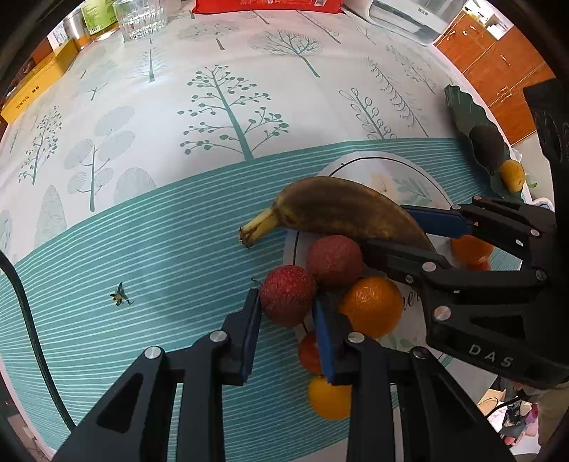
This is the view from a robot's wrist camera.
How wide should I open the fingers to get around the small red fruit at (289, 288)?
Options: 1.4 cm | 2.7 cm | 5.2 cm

2.7 cm

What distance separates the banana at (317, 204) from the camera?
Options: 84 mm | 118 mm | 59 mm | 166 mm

118 mm

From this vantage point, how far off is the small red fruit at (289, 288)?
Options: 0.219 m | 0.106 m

0.106 m

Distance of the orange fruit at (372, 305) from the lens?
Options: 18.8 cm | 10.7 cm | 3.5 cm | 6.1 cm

10.7 cm

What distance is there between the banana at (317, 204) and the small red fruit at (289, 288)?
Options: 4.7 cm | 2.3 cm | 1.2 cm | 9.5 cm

4.7 cm

